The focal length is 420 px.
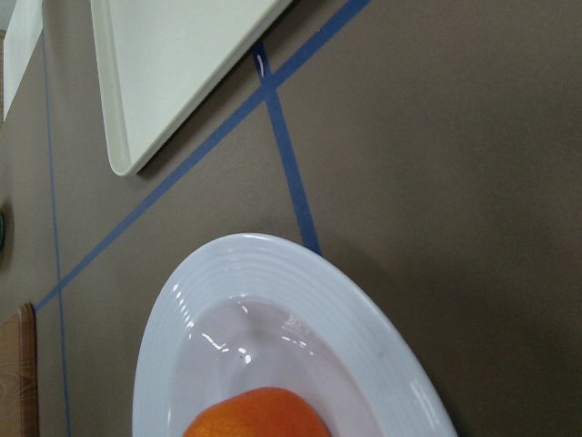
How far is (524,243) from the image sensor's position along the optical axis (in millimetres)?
146

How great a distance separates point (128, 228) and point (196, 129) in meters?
0.131

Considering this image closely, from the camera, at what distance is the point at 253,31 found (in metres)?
0.240

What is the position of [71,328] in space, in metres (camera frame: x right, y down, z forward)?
(-0.249, 0.125, 0.473)

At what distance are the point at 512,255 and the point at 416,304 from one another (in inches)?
1.70

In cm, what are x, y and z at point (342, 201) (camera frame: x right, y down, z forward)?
(2.4, -0.8, 20.4)

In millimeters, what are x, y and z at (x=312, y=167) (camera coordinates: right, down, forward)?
(11, -26, 219)

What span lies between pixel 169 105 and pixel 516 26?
9.86 inches

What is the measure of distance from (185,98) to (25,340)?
1.494 feet

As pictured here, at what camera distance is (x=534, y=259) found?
0.143m

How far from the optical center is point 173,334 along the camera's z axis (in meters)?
0.248

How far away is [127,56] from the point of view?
39.1cm

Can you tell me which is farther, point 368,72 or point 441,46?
point 368,72

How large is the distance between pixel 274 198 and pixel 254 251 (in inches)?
2.09

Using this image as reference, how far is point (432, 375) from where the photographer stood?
0.167m

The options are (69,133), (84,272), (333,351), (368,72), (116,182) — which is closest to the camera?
(333,351)

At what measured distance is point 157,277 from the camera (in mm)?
334

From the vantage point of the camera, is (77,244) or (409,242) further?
(77,244)

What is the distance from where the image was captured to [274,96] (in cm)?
24.3

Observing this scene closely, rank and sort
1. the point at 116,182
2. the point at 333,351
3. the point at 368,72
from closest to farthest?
the point at 333,351
the point at 368,72
the point at 116,182

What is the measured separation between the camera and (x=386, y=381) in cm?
14.6

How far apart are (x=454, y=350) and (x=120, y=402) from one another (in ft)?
1.057

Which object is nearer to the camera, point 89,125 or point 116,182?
point 116,182
